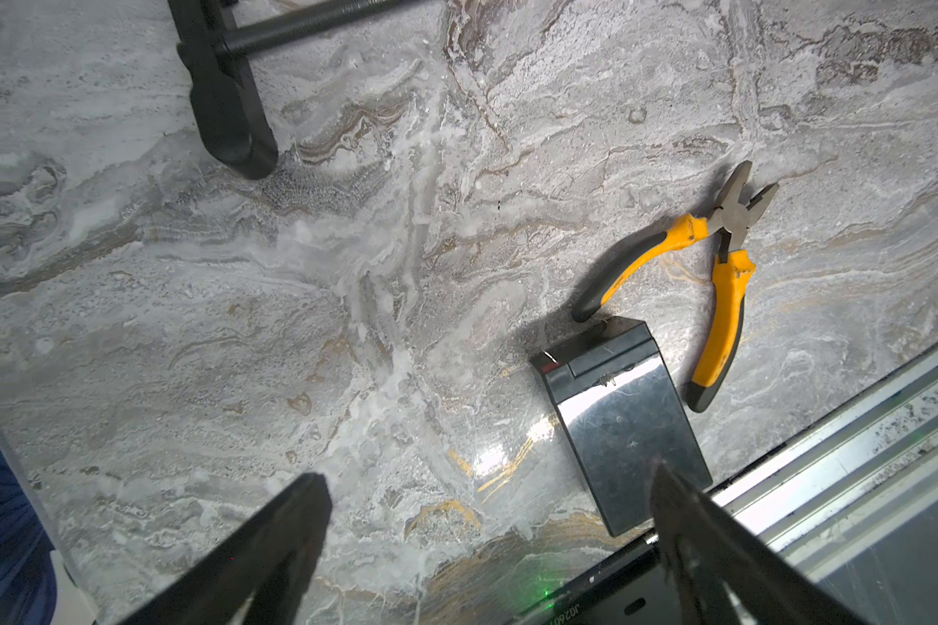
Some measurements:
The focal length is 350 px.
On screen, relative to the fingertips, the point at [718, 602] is lower.
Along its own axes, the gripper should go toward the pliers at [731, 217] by 16.2 centimetres to the right and 2.5 centimetres up.
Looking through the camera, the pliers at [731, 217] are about 23.7 centimetres away.
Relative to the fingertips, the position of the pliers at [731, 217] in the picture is higher.
